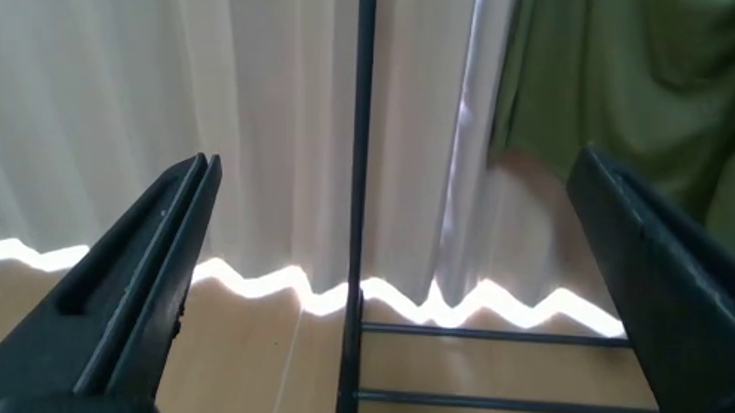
camera to the point at (289, 339) distance pls
Report lengths in centimetres. Answer: 104.0 centimeters
the depth at the point at (418, 222) (centimetres)? Answer: 98.8 centimeters
Estimate the distance that separates the point at (569, 329) and the point at (203, 361). Report lengths in centimetres. Answer: 76.5 centimeters
